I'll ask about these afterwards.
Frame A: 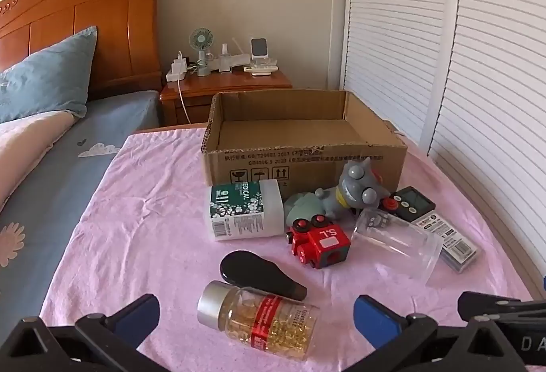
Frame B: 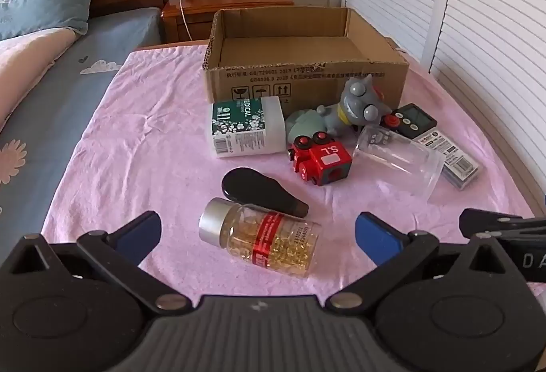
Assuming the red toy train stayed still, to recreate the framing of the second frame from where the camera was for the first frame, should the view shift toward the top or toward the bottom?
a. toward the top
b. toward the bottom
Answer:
b
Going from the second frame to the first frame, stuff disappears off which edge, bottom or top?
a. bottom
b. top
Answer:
a
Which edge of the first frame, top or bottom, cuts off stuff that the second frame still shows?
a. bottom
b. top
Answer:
a
